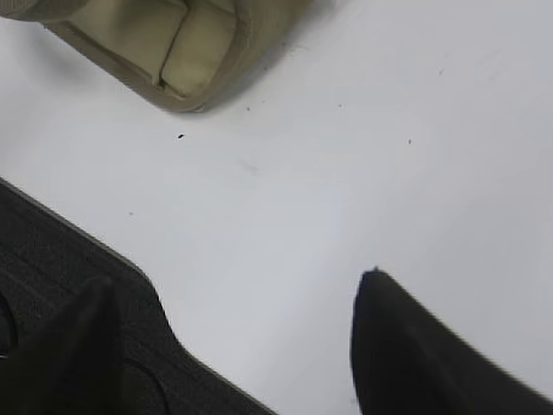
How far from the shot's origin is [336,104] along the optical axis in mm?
373

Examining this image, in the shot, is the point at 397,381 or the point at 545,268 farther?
the point at 545,268

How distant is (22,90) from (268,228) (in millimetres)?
180

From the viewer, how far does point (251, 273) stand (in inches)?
12.87

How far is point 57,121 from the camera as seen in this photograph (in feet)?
1.178

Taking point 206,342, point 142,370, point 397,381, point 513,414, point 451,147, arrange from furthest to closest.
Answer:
point 142,370, point 451,147, point 206,342, point 397,381, point 513,414

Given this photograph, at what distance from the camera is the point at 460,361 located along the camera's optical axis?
87 mm

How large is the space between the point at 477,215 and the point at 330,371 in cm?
12.4

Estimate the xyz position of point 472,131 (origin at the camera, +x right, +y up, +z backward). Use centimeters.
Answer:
(11.9, 4.6, -37.0)

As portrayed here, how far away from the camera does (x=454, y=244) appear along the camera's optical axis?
1.116ft

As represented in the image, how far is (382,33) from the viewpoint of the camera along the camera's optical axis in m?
0.397

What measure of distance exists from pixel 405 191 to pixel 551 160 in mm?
90

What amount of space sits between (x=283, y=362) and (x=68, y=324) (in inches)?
8.90

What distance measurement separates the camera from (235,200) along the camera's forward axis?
0.344 metres

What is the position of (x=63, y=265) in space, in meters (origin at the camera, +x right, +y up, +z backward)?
(-0.393, -0.107, -1.084)

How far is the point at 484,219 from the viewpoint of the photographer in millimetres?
347

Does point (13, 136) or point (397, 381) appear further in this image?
point (13, 136)

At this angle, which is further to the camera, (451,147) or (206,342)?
(451,147)

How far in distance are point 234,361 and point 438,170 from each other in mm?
163

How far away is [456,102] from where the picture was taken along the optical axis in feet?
1.240

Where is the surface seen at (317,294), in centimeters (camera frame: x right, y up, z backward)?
(2.2, -4.7, -32.4)

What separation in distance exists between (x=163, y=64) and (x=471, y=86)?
193 mm

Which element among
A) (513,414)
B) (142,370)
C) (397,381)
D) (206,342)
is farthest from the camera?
(142,370)
